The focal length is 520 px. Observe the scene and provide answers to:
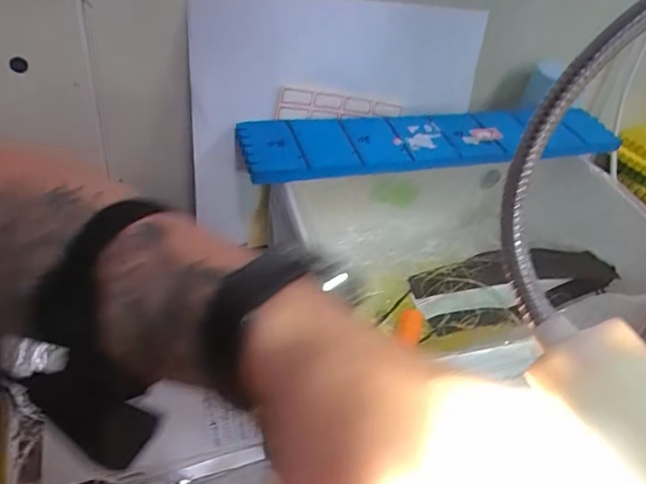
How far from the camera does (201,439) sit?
34.7 centimetres

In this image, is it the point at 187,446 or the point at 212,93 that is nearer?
the point at 187,446

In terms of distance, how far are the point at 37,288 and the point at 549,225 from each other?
0.44 m

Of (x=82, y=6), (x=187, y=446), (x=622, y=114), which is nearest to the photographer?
(x=187, y=446)

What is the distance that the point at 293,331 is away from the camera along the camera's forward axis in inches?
6.58

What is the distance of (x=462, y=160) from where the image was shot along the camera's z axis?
42.9cm

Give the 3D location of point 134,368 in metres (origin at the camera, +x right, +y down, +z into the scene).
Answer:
(-0.083, 0.056, 0.228)

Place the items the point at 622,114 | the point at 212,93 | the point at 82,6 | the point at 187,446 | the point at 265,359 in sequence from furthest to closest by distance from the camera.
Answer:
the point at 622,114 → the point at 212,93 → the point at 82,6 → the point at 187,446 → the point at 265,359

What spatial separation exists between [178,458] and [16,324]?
142 mm

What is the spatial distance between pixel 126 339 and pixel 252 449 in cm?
17.4

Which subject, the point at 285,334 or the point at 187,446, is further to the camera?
the point at 187,446

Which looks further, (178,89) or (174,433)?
(178,89)

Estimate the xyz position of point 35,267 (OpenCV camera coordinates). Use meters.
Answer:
(-0.129, 0.011, 0.231)

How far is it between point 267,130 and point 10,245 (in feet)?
0.73

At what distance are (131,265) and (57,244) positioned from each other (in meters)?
0.04

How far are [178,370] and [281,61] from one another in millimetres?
301

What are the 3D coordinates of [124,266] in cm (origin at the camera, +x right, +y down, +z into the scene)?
(-8.1, 1.0, 21.0)

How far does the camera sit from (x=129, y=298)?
20.7cm

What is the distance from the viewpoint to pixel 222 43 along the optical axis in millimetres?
359

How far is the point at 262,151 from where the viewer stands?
0.39m

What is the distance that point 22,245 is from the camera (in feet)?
0.76

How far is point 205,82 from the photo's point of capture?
17.31 inches

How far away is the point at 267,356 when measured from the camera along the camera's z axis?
165 mm
